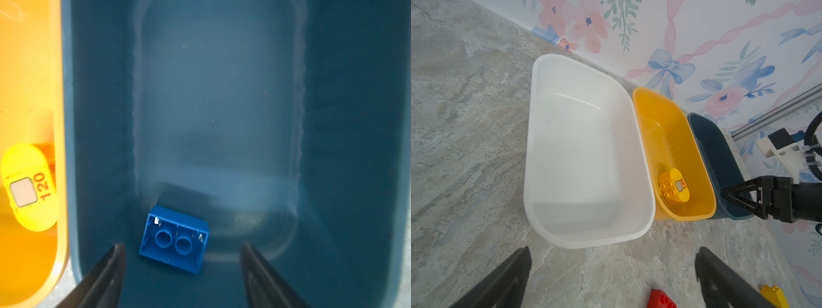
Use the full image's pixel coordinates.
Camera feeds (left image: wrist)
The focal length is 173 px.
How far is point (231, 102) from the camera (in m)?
0.141
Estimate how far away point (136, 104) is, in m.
0.144
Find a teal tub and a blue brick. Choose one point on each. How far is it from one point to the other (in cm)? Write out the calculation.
Teal tub: at (349, 133), depth ≈ 10.3 cm
Blue brick: at (174, 239), depth ≈ 13.6 cm
Offset in the image plane ≈ 12.9 cm
Depth offset = 13.6 - 10.3 = 3.3 cm
Straight-line distance = sqrt(offset in the image plane^2 + depth offset^2) = sqrt(12.9^2 + 3.3^2) = 13.3 cm
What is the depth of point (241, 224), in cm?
14.8
